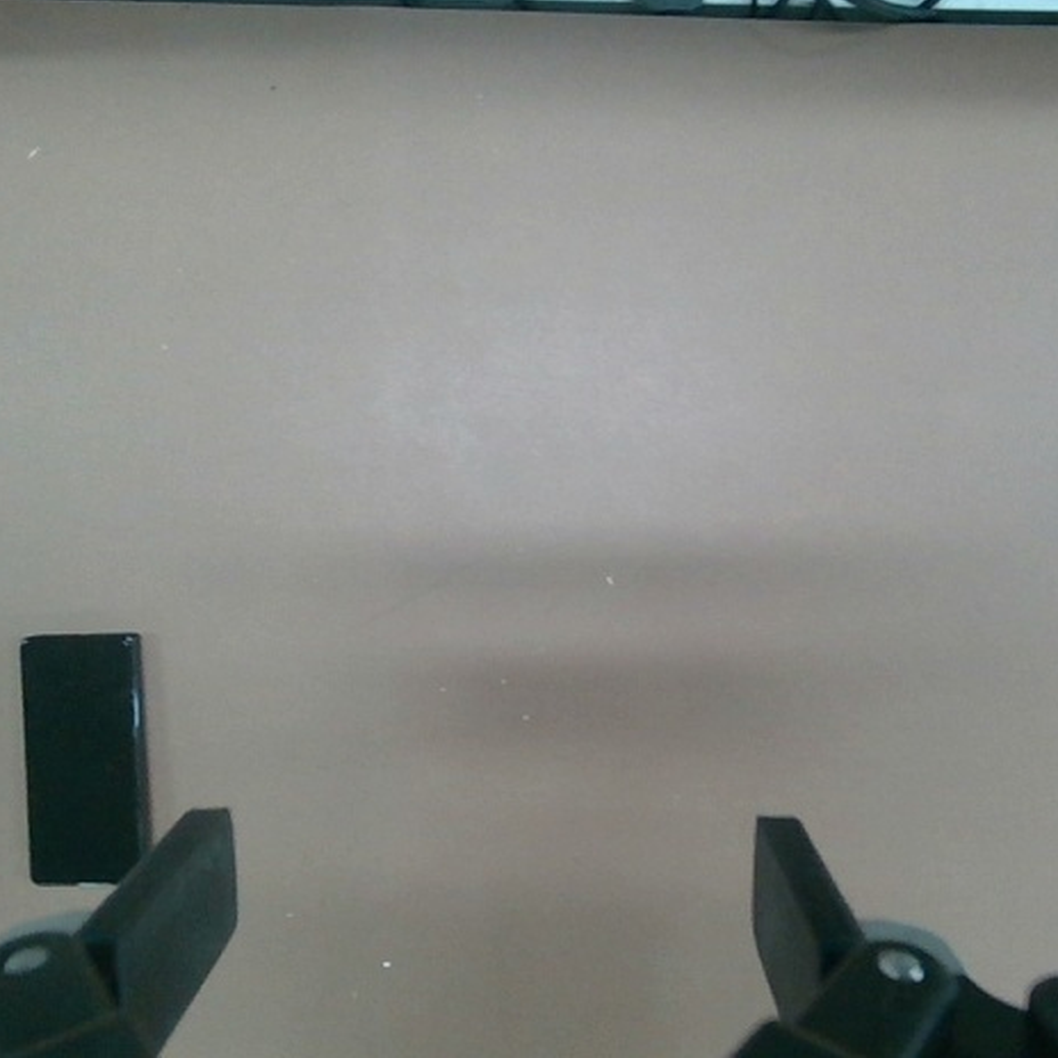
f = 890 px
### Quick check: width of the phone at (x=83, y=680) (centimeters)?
7.5

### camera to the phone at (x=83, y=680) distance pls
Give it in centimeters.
53.8

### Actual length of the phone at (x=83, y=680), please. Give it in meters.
0.157

